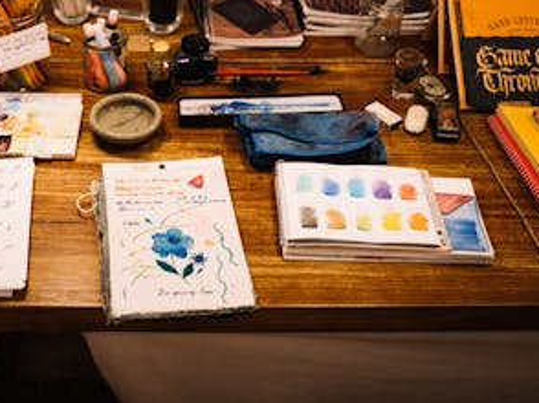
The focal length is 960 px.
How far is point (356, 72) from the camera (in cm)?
133.7
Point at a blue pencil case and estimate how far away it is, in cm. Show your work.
Location: (312, 138)
Edges: (241, 136), (380, 138)
Size in the image = √((380 − 241)² + (138 − 136)²) = 139 px
Physical size ≈ 17.2 cm
Distance from the camera = focal length × physical size ÷ size in the image = 960 × 17.2 ÷ 139 = 118.8 cm
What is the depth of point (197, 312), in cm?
102.2
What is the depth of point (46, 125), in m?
1.251
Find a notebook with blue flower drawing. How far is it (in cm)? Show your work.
Location: (171, 240)
Edges: (138, 163), (200, 314)
Size in the image = √((200 − 138)² + (314 − 163)²) = 163 px
Physical size ≈ 18.4 cm
Distance from the camera = focal length × physical size ÷ size in the image = 960 × 18.4 ÷ 163 = 108.4 cm
